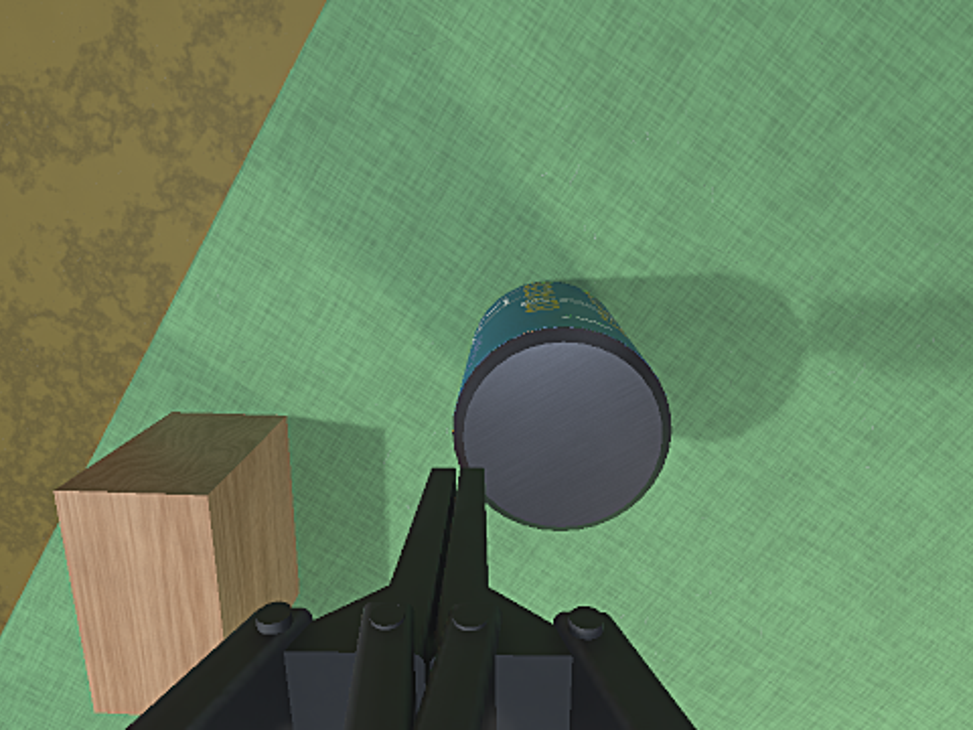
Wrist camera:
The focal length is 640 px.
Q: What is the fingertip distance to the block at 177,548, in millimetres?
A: 172 millimetres.
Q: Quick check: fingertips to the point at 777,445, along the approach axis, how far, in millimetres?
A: 185 millimetres.
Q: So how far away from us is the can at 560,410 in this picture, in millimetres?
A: 209 millimetres.
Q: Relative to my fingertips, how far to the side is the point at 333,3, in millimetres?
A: Left: 67 millimetres.
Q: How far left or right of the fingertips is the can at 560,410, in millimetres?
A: Right: 28 millimetres.
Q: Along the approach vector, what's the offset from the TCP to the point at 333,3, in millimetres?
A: 193 millimetres.
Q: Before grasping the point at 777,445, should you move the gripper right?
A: Yes.
